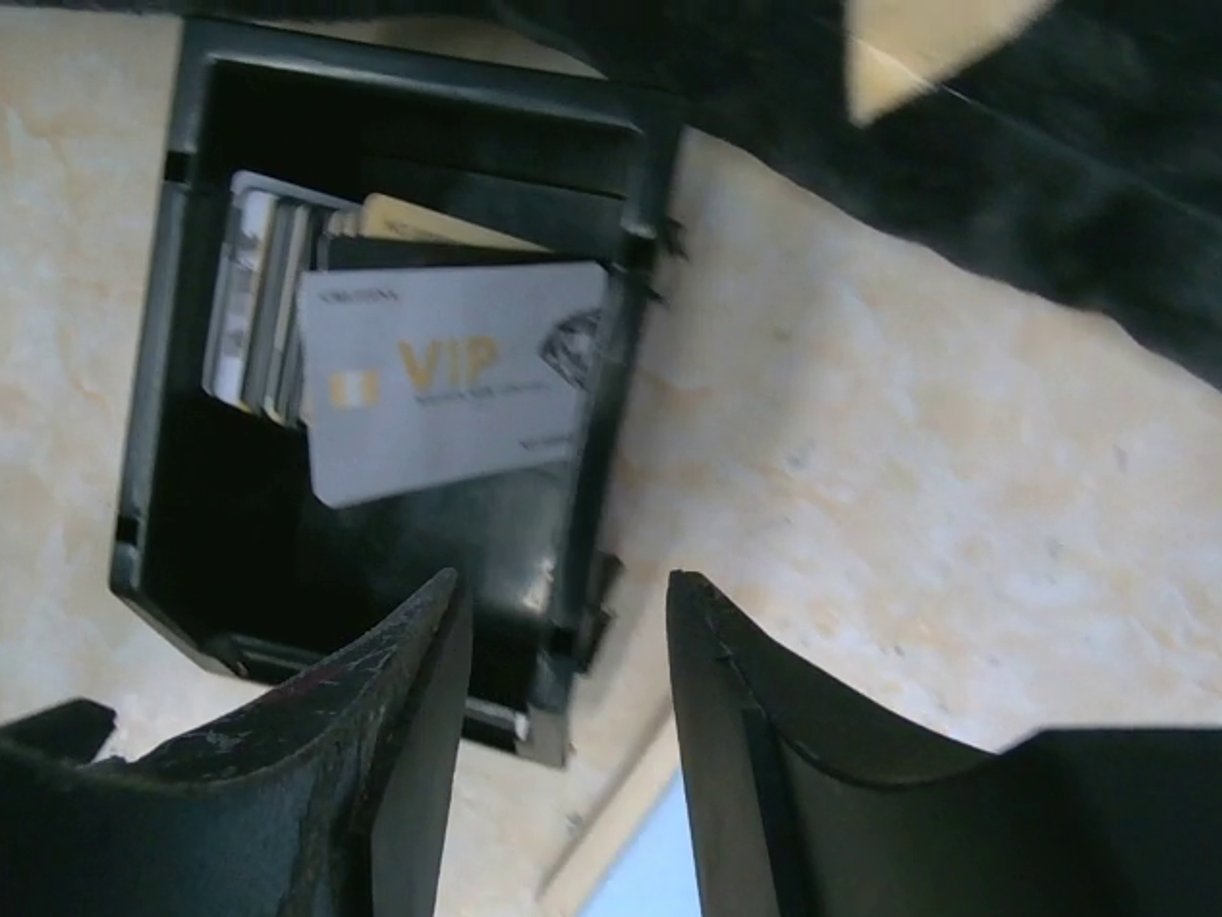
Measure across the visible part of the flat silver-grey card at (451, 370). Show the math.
Physical size ≈ 5.5 cm
Endpoints: (449, 267), (455, 481)
Size in pixels = √((455 − 449)² + (481 − 267)²) = 214 px
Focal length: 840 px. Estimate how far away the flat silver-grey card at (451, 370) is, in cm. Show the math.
Distance = focal length × physical size ÷ size in pixels = 840 × 5.5 ÷ 214 = 21.6 cm
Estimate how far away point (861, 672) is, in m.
0.260
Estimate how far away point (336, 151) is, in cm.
23.9
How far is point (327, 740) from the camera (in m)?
0.075
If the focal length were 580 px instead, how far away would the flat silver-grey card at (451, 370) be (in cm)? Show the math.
Distance = focal length × physical size ÷ size in pixels = 580 × 5.5 ÷ 214 = 14.9 cm
